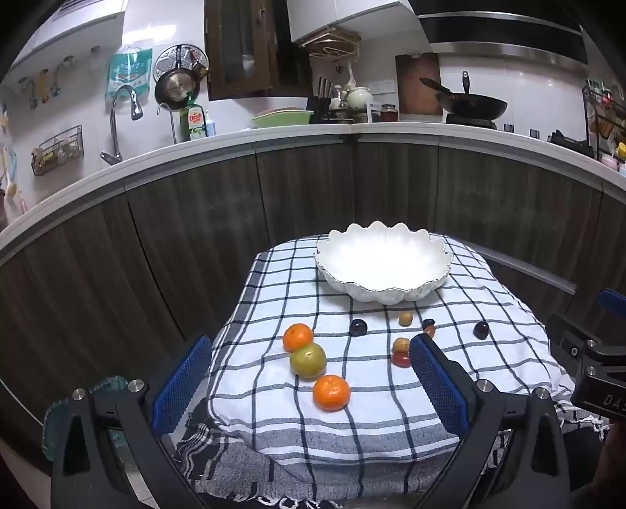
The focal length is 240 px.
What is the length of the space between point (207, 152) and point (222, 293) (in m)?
0.440

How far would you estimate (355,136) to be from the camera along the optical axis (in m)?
0.866

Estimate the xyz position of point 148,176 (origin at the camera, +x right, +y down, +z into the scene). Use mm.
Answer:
(-411, -229, 479)

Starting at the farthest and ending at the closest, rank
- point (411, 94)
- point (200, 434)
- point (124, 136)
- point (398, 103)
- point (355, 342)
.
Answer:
point (398, 103), point (411, 94), point (124, 136), point (355, 342), point (200, 434)

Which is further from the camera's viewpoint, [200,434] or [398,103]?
[398,103]

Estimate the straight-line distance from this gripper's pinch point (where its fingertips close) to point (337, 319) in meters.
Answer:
0.280

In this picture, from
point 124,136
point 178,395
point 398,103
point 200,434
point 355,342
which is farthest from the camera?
point 398,103

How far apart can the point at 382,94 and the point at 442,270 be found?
129.7cm

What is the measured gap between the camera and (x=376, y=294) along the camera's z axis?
1.205ft

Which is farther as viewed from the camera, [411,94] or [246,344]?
[411,94]

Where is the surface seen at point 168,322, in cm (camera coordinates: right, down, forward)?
(-44.0, 17.2, 64.0)

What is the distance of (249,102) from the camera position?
3.474ft

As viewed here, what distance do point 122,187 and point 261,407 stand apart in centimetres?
58.0

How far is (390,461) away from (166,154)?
72.9 centimetres

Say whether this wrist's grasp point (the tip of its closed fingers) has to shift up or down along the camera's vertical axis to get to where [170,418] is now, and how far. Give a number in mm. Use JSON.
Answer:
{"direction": "down", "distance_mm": 19}

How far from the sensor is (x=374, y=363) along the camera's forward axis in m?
0.309

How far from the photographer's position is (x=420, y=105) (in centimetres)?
100.2

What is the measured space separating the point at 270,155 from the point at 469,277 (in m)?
0.656

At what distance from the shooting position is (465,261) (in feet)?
1.650

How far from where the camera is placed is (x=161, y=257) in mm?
576

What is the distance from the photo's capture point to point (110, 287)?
48.8 cm

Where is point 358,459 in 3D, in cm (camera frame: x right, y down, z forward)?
(5.3, 21.1, 19.7)

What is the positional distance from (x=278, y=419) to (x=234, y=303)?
0.595m

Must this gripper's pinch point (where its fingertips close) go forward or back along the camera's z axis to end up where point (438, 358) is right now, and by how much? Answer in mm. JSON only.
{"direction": "back", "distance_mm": 48}

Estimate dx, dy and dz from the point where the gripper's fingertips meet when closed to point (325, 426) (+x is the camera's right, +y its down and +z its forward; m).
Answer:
(0.018, 0.149, 0.100)

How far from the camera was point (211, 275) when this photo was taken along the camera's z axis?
2.301 ft
